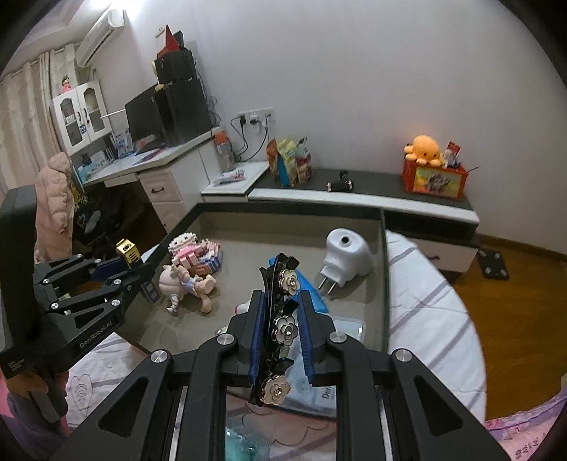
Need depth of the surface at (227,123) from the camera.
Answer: approx. 48.7 in
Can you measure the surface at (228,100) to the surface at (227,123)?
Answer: approx. 6.1 in
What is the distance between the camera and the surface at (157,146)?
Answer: approx. 47.4 in
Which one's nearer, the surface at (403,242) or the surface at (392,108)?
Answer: the surface at (403,242)
